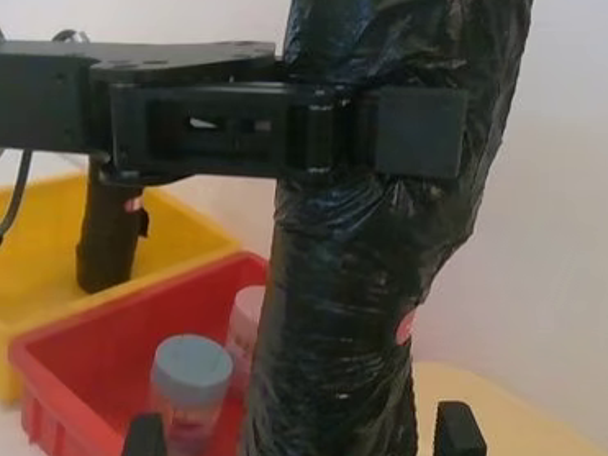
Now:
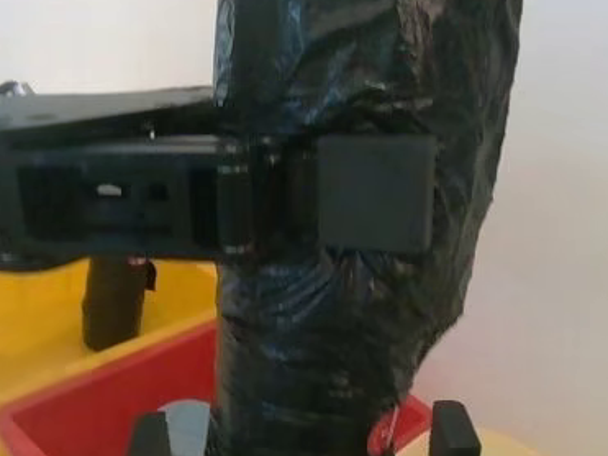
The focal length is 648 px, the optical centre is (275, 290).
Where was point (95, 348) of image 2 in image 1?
[90, 290]
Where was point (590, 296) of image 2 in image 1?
[556, 246]
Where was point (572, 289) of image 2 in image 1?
[540, 240]
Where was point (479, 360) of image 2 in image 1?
[452, 305]
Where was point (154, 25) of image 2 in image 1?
out of view
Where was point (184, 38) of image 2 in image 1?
out of view
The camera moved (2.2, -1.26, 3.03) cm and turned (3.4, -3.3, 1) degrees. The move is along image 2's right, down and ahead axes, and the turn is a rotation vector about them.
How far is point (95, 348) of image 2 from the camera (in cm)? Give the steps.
Same point in image 1: (90, 290)
Lens distortion: small
With the camera's turn undone = (90, 290) rotated by (-3.4, 3.3, -1) degrees = (130, 331)
Shift in x = 130 - 95 = 35 px
Pixels from centre = 130 - 275 = -145 px
Depth = (focal length * move right - pixels from centre * move ahead) / shift = (648 * 2.2 - (-145) * 3.03) / 35 = (1425.6 - (-439.35)) / 35 = 1864.95 / 35 = 53.3 cm
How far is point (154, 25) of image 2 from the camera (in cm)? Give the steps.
Same point in image 1: out of view, so can't triangulate
Depth: about 63.3 cm
